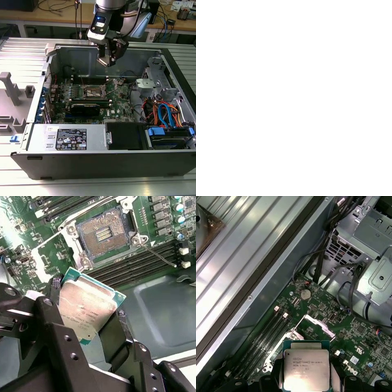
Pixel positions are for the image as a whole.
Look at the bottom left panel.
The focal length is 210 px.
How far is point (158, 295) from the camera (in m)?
0.282
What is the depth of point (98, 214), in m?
0.254
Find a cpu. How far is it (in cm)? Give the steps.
Pixel: (88, 312)
Endpoints: (60, 290), (106, 321)
Size in the image = √((106 - 60)² + (321 - 290)²) = 55 px
True size ≈ 4.2 cm
Depth = focal length × true size / size in the image = 210 × 4.2 / 55 = 16.0 cm
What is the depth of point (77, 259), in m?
0.280
